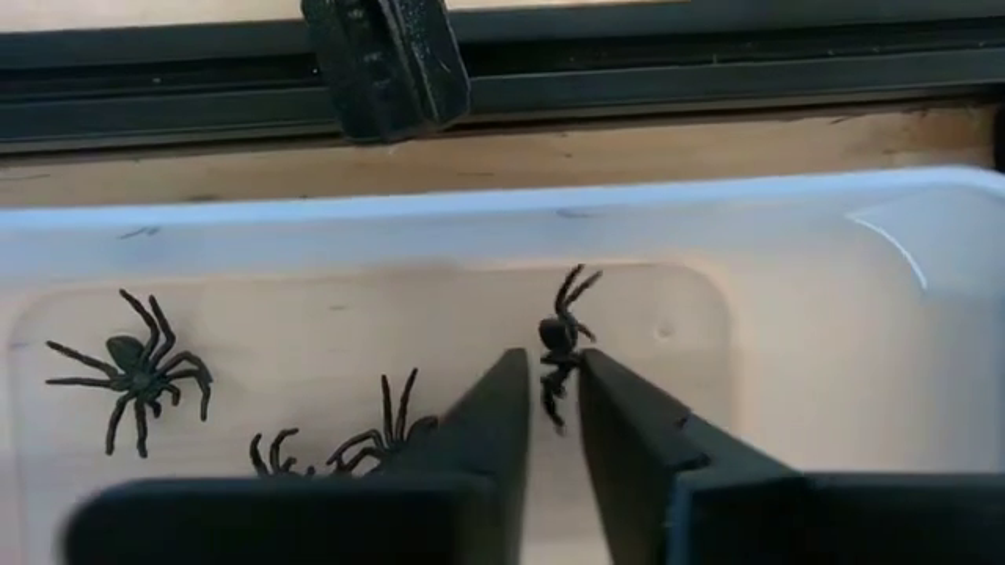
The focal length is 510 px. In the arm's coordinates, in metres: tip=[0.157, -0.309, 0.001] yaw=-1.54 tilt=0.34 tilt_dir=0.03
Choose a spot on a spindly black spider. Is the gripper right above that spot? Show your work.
Spindly black spider: pixel (559, 341)
Going straight down, the gripper lands at: (559, 364)
Offset right in the picture ≈ 0.000 m
Offset up in the picture ≈ 0.006 m
Picture right, in the arm's axes = (cos(yaw), sin(yaw)) = (cos(-1.54), sin(-1.54)) = (0.031, -1.000)
Picture up, in the arm's axes = (-sin(yaw), cos(yaw)) = (1.000, 0.031)
Move = offset right × picture right + offset up × picture up = 0.000 × (0.031, -1.000) + 0.006 × (1.000, 0.031) = (0.006, 0.000) m
New position = tip + move = (0.157, -0.309) + (0.006, 0.000) = (0.163, -0.309) m
Length of the move = √(0.006² + 0.000²) = 0.006 m
Lined up (within 0.02 m)? 0.006 < 0.02, so yes
